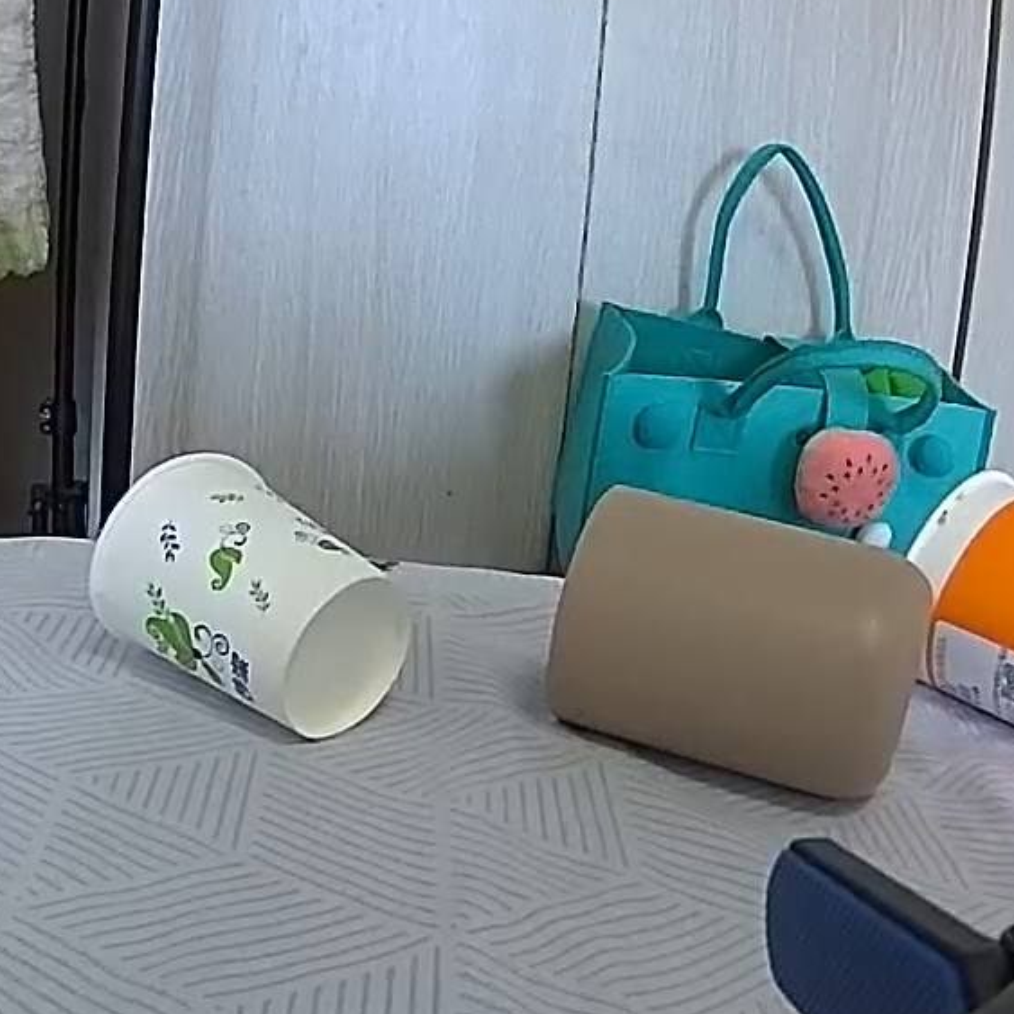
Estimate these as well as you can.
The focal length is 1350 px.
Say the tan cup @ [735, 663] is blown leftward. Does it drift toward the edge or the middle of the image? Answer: The middle
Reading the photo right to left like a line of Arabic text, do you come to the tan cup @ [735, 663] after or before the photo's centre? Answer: Before
